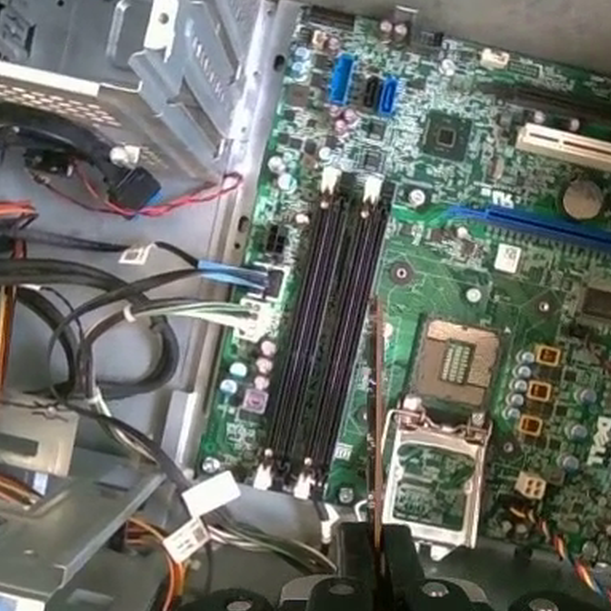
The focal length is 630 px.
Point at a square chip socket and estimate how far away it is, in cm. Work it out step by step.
Position in the image: (458, 358)
Edge pixels: (448, 401), (465, 325)
Apparent span = √((465 - 448)² + (401 - 325)²) = 78 px
Actual span ≈ 4.0 cm
Distance = focal length × actual span / apparent span = 630 × 4.0 / 78 = 32.3 cm
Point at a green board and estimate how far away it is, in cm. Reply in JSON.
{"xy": [603, 310], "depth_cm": 32.3}
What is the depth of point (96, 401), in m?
0.30
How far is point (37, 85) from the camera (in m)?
0.19
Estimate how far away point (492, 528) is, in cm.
33.3
